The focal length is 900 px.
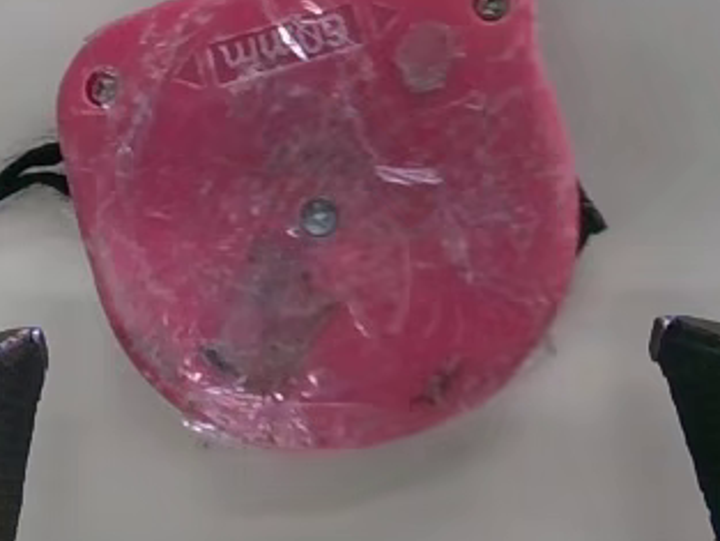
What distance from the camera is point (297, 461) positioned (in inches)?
4.73

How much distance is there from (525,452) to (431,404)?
1.9cm

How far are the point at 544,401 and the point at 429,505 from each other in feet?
0.066

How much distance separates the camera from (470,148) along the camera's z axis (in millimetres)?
107

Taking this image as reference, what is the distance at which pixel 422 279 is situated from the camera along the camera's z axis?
0.349 ft

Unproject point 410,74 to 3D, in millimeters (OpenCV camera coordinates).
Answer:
(6, -23, 105)

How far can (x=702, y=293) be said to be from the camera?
0.121 m

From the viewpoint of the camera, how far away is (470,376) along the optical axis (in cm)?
10.7

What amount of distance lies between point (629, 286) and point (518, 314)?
0.072 feet

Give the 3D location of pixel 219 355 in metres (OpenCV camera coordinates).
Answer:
(-0.017, 0.010, 0.107)

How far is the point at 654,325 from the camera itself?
0.358 ft

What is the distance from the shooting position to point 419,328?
0.106 meters

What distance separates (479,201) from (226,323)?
3.3 cm

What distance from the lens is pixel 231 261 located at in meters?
0.106

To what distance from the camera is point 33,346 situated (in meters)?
0.094

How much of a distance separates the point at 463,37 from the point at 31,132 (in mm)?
59

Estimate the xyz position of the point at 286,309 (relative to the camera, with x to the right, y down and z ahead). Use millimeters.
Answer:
(-9, 4, 106)

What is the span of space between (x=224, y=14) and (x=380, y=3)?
0.71 inches
